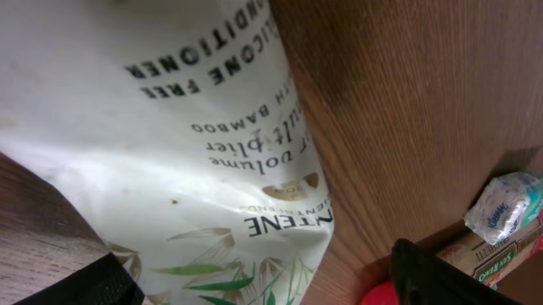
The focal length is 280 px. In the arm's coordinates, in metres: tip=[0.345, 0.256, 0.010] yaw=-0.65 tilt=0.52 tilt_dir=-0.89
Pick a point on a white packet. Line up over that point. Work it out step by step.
White packet: at (506, 208)
Going straight down, the gripper lands at: (242, 212)
Gap right in the image ≈ 0.215 m
Gap up in the image ≈ -0.071 m
Image right, in the arm's axes = (cos(yaw), sin(yaw)) = (cos(-0.65), sin(-0.65)) = (0.796, -0.605)
Image up, in the arm's axes = (-sin(yaw), cos(yaw)) = (0.605, 0.796)
Move = gap right × image right + gap up × image up = 0.215 × (0.796, -0.605) + (-0.071) × (0.605, 0.796) = (0.128, -0.187) m
Target = tip + move = (0.345, 0.256) + (0.128, -0.187) = (0.473, 0.069) m
Distance to move = √(0.128² + (-0.187)²) = 0.227 m
Lined up before the move (within 0.02 m)? 0.227 ≥ 0.02, so no
